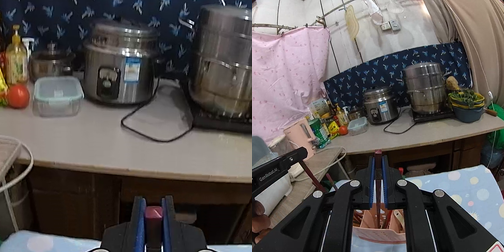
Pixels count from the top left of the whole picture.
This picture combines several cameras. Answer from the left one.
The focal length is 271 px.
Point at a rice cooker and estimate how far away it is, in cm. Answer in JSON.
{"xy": [119, 68], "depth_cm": 79.9}
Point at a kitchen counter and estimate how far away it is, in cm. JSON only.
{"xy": [196, 151], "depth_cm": 70.9}
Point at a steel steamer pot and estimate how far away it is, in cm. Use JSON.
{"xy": [238, 59], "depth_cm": 72.1}
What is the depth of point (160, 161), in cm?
65.0
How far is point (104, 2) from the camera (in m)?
0.968
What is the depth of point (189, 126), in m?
0.828
